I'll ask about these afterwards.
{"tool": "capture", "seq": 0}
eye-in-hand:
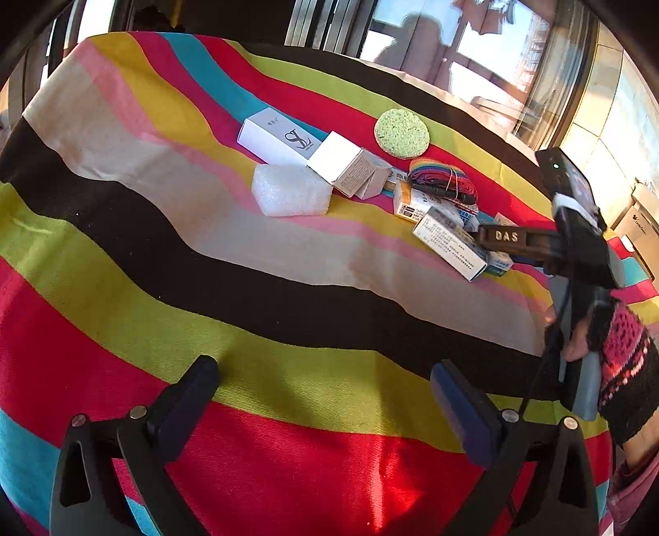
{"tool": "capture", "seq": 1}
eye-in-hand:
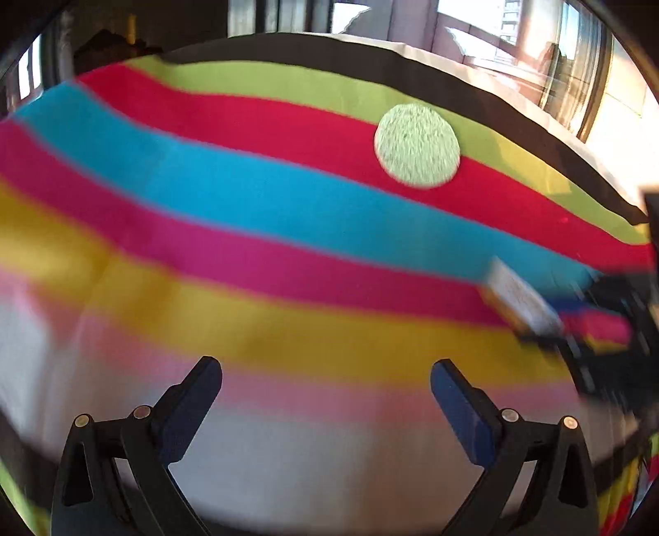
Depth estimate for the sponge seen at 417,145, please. 176mm
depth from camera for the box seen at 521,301 133mm
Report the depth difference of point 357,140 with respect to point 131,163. 59mm
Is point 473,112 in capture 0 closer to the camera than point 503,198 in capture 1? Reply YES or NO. NO
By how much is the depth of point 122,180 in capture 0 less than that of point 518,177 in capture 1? 77mm
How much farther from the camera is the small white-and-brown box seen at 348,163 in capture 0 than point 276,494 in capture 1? 110mm
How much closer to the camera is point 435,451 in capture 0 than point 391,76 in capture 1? 63mm
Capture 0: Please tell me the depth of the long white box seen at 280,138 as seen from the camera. 209mm
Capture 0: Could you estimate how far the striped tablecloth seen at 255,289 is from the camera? 147mm
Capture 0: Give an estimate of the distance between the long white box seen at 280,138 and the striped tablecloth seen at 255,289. 153mm
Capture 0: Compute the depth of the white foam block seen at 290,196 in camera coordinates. 186mm
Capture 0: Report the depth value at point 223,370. 111mm
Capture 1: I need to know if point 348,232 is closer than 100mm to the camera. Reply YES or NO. NO
